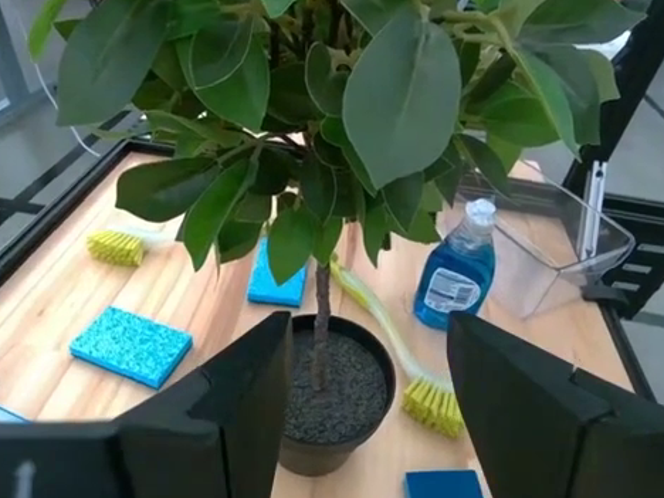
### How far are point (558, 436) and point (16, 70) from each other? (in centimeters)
About 316.3 centimeters apart.

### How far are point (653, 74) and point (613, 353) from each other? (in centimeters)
About 36.3 centimeters apart.

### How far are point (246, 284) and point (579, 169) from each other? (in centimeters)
About 52.4 centimeters apart.

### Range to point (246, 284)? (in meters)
Roughly 0.563 meters.

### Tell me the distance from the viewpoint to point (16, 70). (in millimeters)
2494 millimeters, roughly.

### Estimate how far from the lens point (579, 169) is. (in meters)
0.694 meters.

